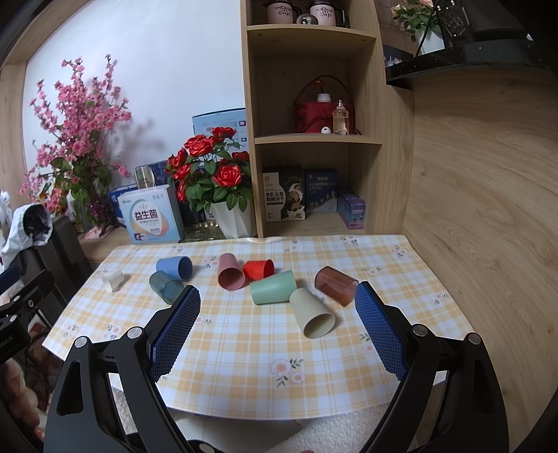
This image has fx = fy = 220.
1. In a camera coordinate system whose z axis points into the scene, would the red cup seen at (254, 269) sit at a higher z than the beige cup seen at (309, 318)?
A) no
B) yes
B
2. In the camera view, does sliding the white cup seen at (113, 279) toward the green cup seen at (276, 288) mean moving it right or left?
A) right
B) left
A
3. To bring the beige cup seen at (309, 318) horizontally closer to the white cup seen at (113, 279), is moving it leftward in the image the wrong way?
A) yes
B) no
B
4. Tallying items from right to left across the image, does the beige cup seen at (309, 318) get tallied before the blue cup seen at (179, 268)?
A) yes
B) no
A
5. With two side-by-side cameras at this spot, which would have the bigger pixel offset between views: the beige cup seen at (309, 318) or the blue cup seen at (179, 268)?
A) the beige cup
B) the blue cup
A
